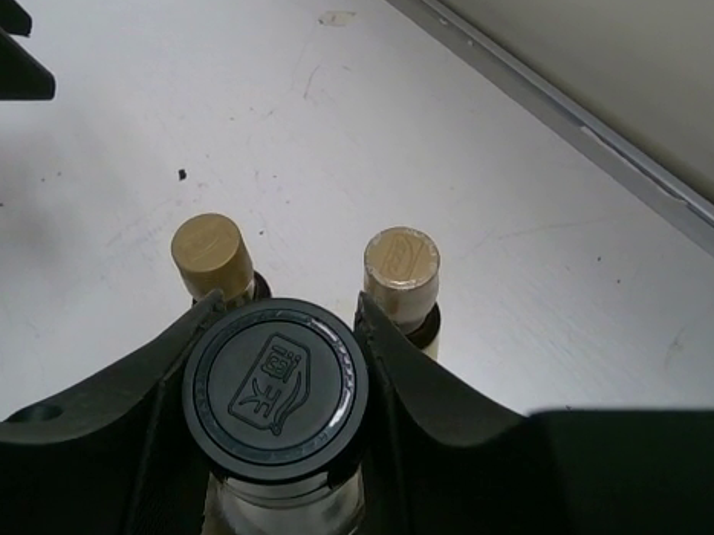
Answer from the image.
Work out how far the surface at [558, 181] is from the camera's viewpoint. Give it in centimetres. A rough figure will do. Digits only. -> 43
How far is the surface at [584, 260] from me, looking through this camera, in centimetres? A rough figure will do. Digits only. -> 40
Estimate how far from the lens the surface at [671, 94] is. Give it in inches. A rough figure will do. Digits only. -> 16
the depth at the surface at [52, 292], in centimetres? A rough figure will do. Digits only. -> 39
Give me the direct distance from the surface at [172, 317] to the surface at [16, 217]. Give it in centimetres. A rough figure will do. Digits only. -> 16
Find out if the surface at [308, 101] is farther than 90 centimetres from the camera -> No.
